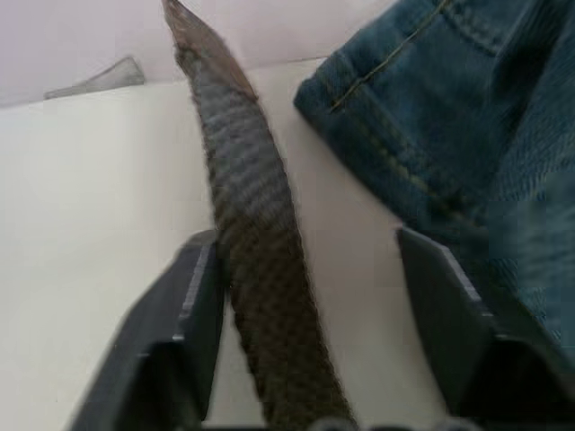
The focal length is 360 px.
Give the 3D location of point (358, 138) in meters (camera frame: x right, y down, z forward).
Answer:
(0.024, -0.024, 0.114)

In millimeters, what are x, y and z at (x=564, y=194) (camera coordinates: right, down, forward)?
(65, -5, 81)

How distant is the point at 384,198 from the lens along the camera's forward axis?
4.33 inches

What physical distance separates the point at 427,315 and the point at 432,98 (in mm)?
74

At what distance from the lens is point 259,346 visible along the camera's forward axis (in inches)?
2.64

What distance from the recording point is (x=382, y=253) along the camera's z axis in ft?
0.33

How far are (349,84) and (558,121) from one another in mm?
59

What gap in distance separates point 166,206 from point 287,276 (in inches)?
2.03

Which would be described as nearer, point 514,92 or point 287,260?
point 287,260

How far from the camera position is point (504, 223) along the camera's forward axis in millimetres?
84

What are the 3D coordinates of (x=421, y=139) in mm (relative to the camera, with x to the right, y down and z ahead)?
(44, -24, 113)

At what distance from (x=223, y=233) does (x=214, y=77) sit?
0.116ft

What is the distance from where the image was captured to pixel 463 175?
10.8 centimetres

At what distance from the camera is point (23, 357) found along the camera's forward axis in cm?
9.1

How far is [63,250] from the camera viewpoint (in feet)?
0.34

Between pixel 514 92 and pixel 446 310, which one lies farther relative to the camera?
pixel 514 92

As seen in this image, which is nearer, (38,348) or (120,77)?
(38,348)

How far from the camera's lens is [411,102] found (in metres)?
0.12

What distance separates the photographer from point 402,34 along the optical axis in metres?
0.12

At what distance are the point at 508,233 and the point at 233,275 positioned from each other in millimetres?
65
